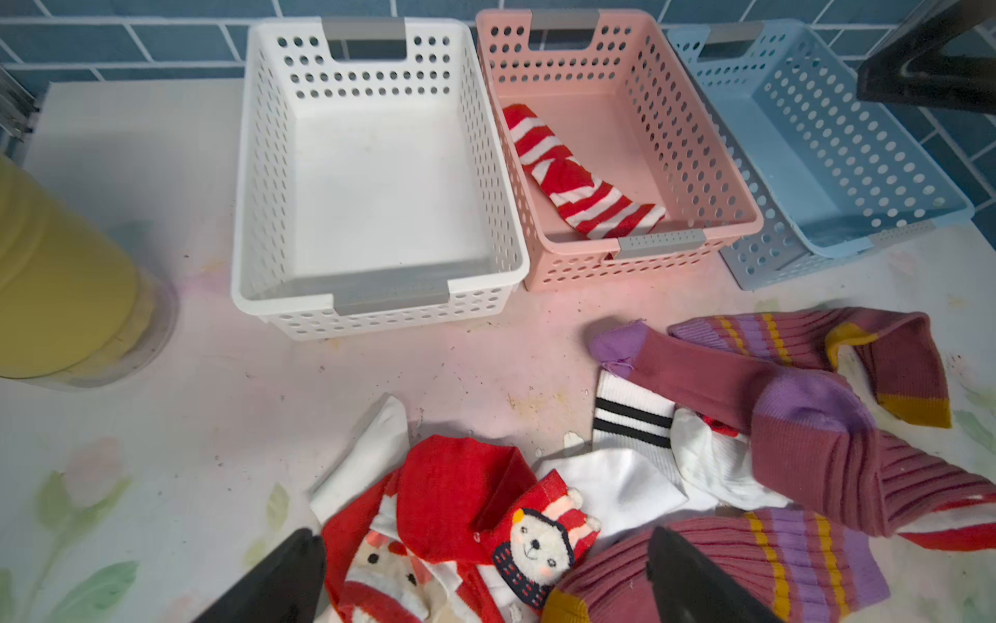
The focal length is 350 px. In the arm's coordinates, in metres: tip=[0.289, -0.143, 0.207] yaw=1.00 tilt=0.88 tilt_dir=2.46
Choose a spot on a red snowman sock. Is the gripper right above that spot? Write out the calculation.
Red snowman sock: pixel (596, 208)
Going straight down, the gripper lands at: (455, 509)
Gap right in the image ≈ 0.148 m
Gap up in the image ≈ 0.278 m
Image right, in the arm's axes = (cos(yaw), sin(yaw)) = (cos(1.00), sin(1.00)) = (0.540, 0.841)
Image up, in the arm's axes = (-sin(yaw), cos(yaw)) = (-0.841, 0.540)
Move = gap right * image right + gap up * image up = 0.148 * (0.540, 0.841) + 0.278 * (-0.841, 0.540) = (-0.154, 0.275) m
Target = tip + move = (0.289, -0.143) + (-0.154, 0.275) = (0.135, 0.132) m
Distance to move = sqrt((-0.154)^2 + 0.275^2) = 0.315 m
Lined up (within 0.02 m)? 0.315 >= 0.02, so no
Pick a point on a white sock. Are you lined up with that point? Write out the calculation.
White sock: pixel (634, 414)
Going straight down, the gripper lands at: (455, 509)
Gap right in the image ≈ 0.165 m
Gap up in the image ≈ 0.071 m
Image right, in the arm's axes = (cos(yaw), sin(yaw)) = (cos(1.00), sin(1.00)) = (0.540, 0.841)
Image up, in the arm's axes = (-sin(yaw), cos(yaw)) = (-0.841, 0.540)
Move = gap right * image right + gap up * image up = 0.165 * (0.540, 0.841) + 0.071 * (-0.841, 0.540) = (0.029, 0.177) m
Target = tip + move = (0.289, -0.143) + (0.029, 0.177) = (0.318, 0.034) m
Distance to move = sqrt(0.029^2 + 0.177^2) = 0.179 m
Lined up (within 0.02 m)? 0.179 >= 0.02, so no
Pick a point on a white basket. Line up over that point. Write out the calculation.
White basket: pixel (378, 230)
Going straight down, the gripper lands at: (455, 509)
Gap right in the image ≈ -0.084 m
Gap up in the image ≈ 0.242 m
Image right, in the arm's axes = (cos(yaw), sin(yaw)) = (cos(1.00), sin(1.00)) = (0.540, 0.841)
Image up, in the arm's axes = (-sin(yaw), cos(yaw)) = (-0.841, 0.540)
Move = gap right * image right + gap up * image up = -0.084 * (0.540, 0.841) + 0.242 * (-0.841, 0.540) = (-0.249, 0.060) m
Target = tip + move = (0.289, -0.143) + (-0.249, 0.060) = (0.040, -0.083) m
Distance to move = sqrt((-0.249)^2 + 0.060^2) = 0.256 m
Lined up to begin with (within 0.02 m)? 0.256 >= 0.02, so no
